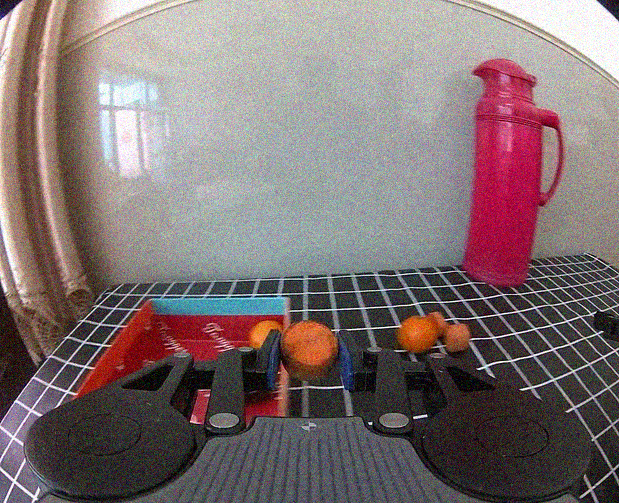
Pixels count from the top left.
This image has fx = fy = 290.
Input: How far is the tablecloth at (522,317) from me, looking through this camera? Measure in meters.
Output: 0.331 m.
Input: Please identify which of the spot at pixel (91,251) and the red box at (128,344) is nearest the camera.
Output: The red box at (128,344).
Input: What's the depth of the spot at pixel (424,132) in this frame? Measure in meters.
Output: 0.439 m.
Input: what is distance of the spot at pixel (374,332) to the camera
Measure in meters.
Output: 0.342 m.
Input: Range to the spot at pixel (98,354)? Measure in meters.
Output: 0.291 m.
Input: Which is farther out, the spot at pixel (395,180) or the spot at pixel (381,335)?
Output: The spot at pixel (395,180).
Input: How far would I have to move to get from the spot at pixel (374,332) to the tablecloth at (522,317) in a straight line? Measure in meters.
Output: 0.230 m.
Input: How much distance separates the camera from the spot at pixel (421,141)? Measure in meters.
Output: 0.445 m.
